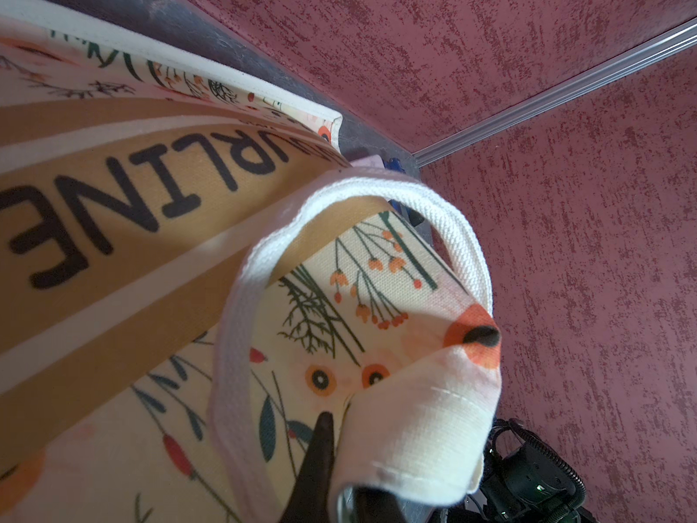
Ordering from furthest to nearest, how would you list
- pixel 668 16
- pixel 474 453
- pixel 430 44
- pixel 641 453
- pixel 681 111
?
pixel 641 453, pixel 681 111, pixel 668 16, pixel 430 44, pixel 474 453

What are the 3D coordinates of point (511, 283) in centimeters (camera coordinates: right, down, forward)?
(42.5, 5.3, 77.8)

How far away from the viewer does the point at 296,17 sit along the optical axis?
39.7 centimetres

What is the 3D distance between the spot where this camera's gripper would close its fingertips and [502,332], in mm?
817

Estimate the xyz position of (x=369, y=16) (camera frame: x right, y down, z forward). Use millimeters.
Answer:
(29, -325, 415)

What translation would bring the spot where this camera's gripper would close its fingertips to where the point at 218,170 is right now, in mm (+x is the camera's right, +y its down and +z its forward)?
(-56, -88, 34)

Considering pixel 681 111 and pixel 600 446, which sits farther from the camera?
pixel 600 446

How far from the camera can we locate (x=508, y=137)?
0.775m

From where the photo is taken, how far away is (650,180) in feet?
2.066

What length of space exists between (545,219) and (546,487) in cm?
56.4

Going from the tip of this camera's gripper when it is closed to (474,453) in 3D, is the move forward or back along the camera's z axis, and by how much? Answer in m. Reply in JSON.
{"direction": "back", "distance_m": 0.017}

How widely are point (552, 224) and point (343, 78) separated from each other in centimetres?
58.9

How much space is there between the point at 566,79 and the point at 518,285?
458 mm

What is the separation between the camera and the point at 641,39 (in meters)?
0.590

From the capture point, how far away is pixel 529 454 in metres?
0.393

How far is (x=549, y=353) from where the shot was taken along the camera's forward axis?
2.406 feet

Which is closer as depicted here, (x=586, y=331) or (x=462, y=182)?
(x=586, y=331)

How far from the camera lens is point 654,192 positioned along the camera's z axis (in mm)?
626

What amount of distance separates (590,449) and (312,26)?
38.74 inches

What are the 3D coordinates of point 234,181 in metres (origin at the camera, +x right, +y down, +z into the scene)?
(-0.052, -0.034, 0.132)

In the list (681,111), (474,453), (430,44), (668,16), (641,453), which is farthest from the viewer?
(641,453)

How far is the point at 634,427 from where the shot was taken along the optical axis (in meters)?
0.649

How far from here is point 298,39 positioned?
1.417ft

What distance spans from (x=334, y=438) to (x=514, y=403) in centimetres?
87.5

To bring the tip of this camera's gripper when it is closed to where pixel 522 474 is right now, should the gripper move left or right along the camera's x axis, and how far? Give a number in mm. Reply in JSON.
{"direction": "right", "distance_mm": 231}

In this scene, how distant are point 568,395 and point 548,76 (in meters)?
0.685

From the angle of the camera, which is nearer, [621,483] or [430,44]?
[430,44]
